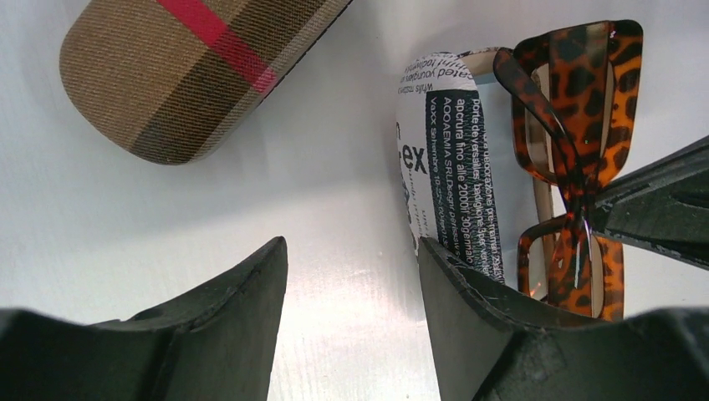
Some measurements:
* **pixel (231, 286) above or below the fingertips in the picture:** below
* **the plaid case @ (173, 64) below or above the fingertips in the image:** above
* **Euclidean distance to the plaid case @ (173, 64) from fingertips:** 9 cm
